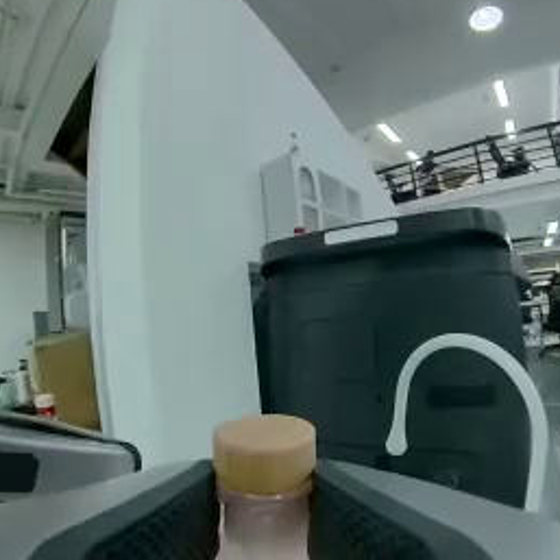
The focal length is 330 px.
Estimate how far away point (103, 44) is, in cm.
137.0
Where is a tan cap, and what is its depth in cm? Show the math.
Position in the image: (266, 454)
Edge pixels: (214, 455), (314, 455)
Size in the image = 314 − 214 = 100 px
True size ≈ 3.2 cm
Distance from the camera = focal length × true size ÷ size in the image = 330 × 3.2 ÷ 100 = 10.6 cm
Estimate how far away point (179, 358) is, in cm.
54.8
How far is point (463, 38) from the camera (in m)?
3.559
